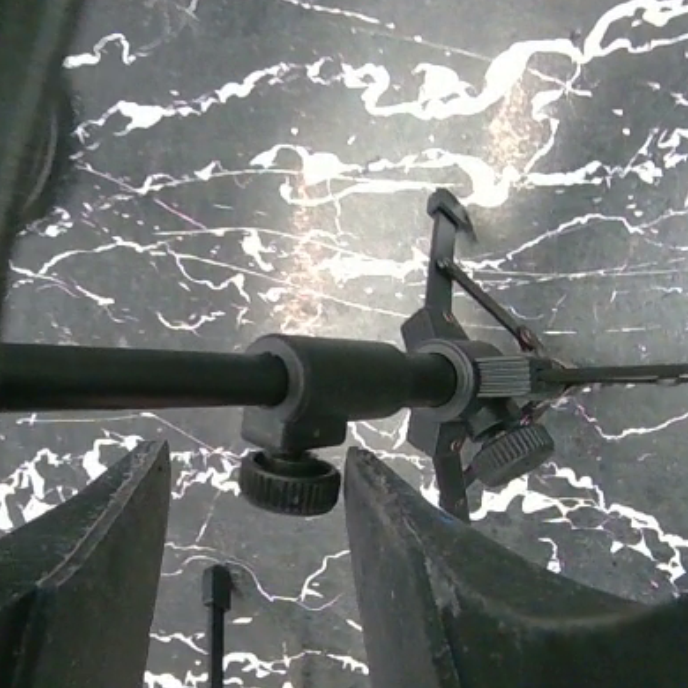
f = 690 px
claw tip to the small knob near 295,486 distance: 1.3 cm.
